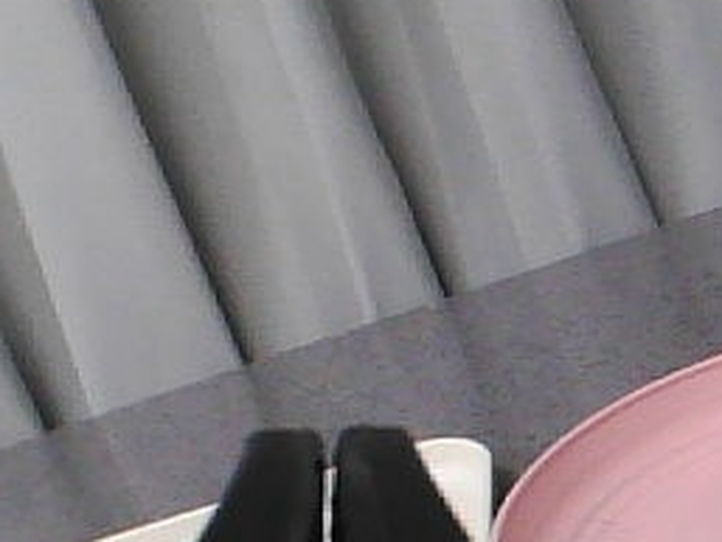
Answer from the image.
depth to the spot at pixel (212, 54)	0.80m
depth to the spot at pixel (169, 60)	0.80m
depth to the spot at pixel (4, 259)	0.84m
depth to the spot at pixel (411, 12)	0.79m
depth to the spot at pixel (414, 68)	0.80m
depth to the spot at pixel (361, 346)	0.79m
